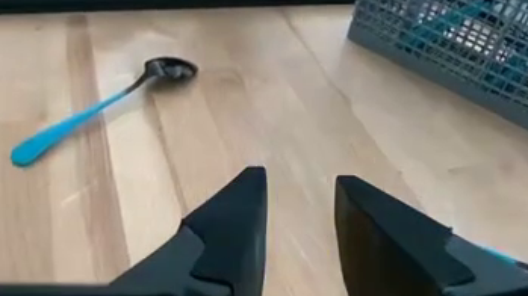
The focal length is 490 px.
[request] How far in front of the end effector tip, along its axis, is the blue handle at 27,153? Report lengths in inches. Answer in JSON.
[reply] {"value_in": 9.4}
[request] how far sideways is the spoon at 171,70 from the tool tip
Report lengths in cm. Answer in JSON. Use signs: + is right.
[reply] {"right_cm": -9.5}
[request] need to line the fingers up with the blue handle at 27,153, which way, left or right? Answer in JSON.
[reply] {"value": "left"}
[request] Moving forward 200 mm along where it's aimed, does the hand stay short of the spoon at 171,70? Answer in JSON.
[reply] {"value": true}
